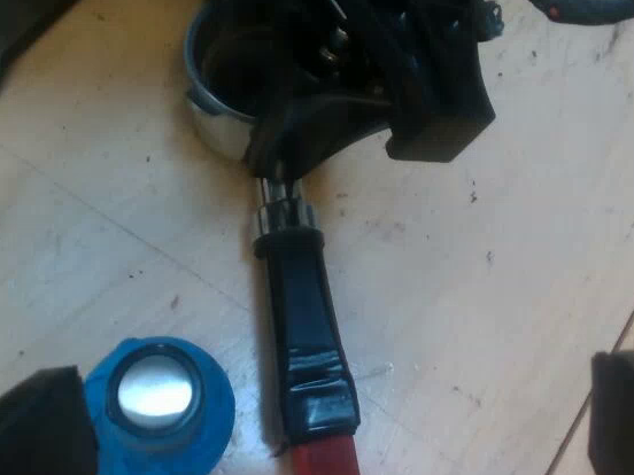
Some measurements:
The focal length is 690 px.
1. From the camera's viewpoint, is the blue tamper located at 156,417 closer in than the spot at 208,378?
Yes.
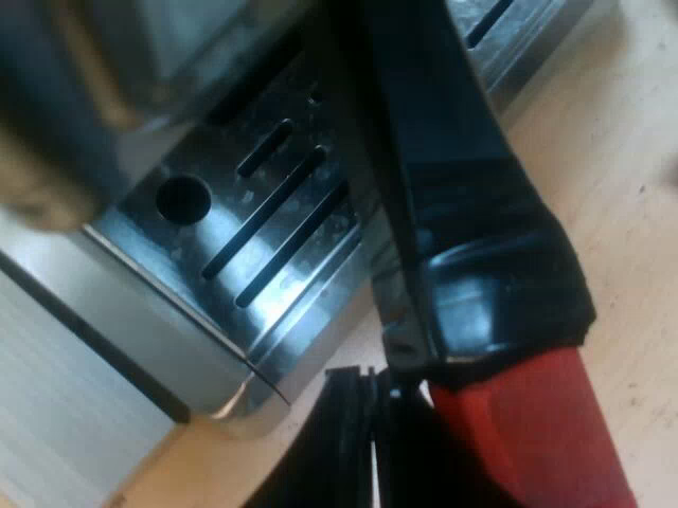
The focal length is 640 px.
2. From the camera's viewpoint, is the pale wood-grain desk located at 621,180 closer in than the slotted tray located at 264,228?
No.
